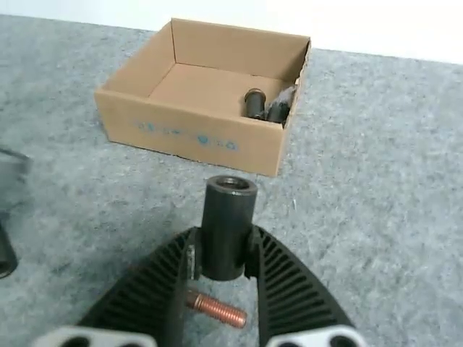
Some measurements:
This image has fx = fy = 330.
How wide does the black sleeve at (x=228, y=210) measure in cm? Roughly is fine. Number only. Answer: 2
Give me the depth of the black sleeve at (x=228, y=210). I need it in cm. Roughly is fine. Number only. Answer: 12
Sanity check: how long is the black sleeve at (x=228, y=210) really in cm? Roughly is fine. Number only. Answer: 4
